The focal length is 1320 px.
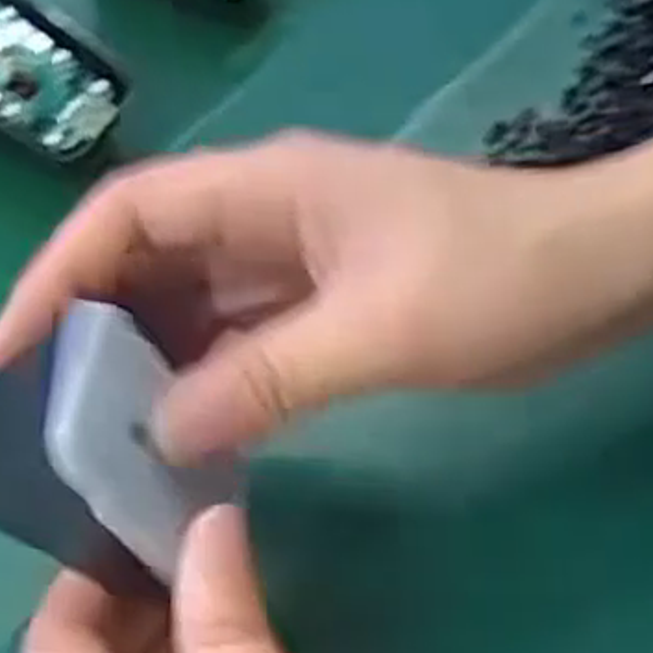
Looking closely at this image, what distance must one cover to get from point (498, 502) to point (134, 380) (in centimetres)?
13.8

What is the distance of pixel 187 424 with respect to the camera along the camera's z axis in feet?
0.90

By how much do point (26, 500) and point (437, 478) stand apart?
0.14 m

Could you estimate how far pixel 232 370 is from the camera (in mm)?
280

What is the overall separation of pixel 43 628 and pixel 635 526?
0.586 ft

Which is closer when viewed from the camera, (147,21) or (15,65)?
(15,65)

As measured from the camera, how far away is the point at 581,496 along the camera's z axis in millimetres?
375

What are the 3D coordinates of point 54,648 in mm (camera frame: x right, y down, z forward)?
(-55, 65, 262)

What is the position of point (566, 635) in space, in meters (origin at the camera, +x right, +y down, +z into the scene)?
(0.065, 0.084, 0.359)

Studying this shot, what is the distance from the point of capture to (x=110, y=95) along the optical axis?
413 mm

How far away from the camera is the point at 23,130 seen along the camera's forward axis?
40.4cm

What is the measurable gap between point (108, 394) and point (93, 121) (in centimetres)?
16.9

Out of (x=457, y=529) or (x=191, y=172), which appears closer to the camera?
(x=191, y=172)

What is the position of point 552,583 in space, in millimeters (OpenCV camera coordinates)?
(62, 71, 364)

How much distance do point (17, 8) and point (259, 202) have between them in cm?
16.7

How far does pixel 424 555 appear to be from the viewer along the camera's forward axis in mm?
362

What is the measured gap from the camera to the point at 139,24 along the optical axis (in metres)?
0.47

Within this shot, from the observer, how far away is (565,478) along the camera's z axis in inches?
14.82

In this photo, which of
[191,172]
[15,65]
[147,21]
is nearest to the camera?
[191,172]

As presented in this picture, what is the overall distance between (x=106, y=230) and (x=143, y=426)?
4.3 centimetres

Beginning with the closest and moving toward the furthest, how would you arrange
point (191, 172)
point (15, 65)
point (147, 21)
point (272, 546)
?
point (191, 172) < point (272, 546) < point (15, 65) < point (147, 21)

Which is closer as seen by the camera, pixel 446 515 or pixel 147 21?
pixel 446 515

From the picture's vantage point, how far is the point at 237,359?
0.28m
